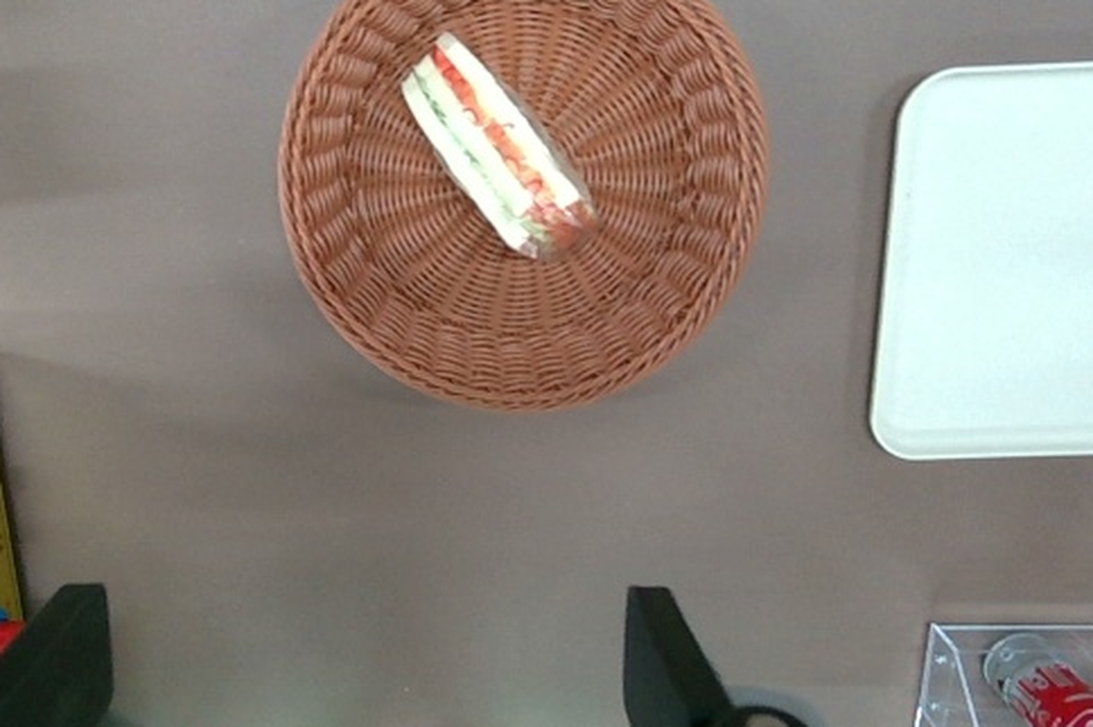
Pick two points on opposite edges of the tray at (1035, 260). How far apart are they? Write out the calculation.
Actual size ~ 26.8 cm
Edge pixels: (1012, 66), (1012, 457)
Size in pixels = 457 - 66 = 391 px
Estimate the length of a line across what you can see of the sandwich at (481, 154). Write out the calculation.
Actual size ~ 5.2 cm
Edge pixels: (452, 178), (527, 120)
Size in pixels = sqrt((527 - 452)**2 + (178 - 120)**2) = 95 px
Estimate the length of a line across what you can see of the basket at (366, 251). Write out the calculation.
Actual size ~ 29.1 cm
Edge pixels: (278, 165), (766, 165)
Size in pixels = 766 - 278 = 488 px
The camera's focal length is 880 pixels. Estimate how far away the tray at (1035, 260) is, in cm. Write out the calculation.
Depth = focal length * actual size / size in pixels = 880 * 26.8 / 391 = 60.3 cm
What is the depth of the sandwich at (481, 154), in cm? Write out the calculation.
Depth = focal length * actual size / size in pixels = 880 * 5.2 / 95 = 48.2 cm
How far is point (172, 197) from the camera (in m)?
0.596
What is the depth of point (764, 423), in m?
0.620
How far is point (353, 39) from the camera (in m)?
0.515
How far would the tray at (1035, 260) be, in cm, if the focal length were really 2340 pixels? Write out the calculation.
Depth = focal length * actual size / size in pixels = 2340 * 26.8 / 391 = 160.4 cm
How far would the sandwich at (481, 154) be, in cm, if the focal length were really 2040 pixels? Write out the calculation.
Depth = focal length * actual size / size in pixels = 2040 * 5.2 / 95 = 111.7 cm
